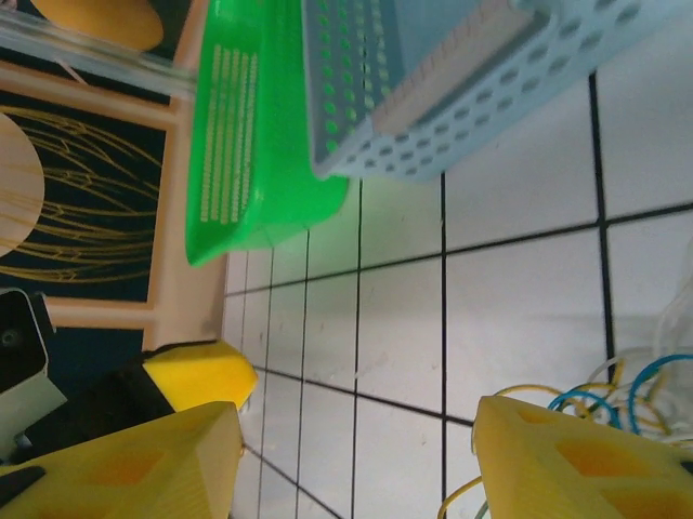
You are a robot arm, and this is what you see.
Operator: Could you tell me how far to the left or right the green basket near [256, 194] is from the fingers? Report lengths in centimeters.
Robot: 6.8 cm left
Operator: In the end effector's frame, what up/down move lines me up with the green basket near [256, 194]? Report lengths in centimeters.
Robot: 2.1 cm down
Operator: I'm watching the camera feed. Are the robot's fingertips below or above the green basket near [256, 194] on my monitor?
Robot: below
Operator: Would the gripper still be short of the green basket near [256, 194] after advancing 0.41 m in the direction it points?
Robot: no
